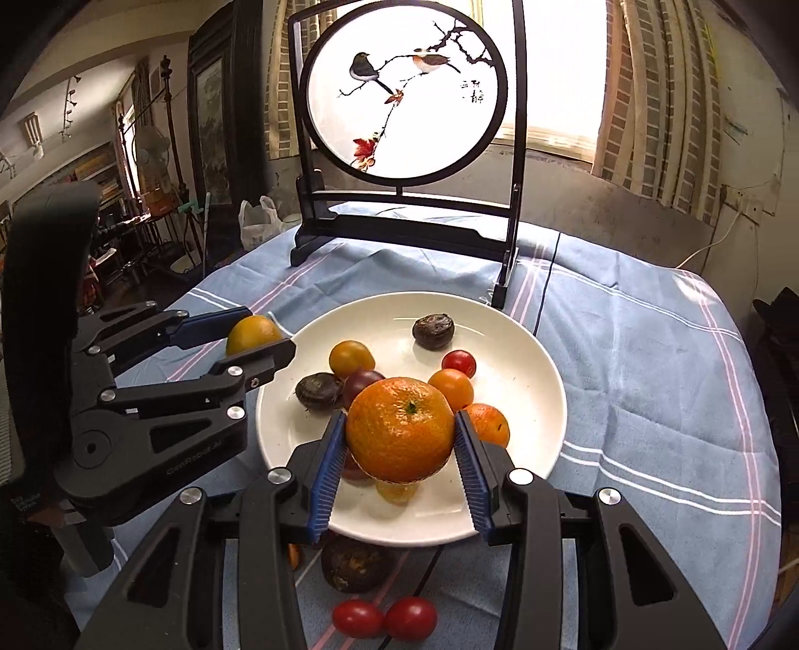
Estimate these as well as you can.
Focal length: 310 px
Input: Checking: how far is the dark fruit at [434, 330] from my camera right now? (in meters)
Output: Approximately 0.297 m.
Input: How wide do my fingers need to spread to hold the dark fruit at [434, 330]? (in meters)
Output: It's about 0.041 m across.
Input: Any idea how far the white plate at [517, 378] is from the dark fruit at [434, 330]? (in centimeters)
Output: ~9.2 cm
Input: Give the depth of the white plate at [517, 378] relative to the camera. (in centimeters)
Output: 27.0 cm from the camera.
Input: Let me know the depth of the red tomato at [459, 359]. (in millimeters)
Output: Close to 263 mm.
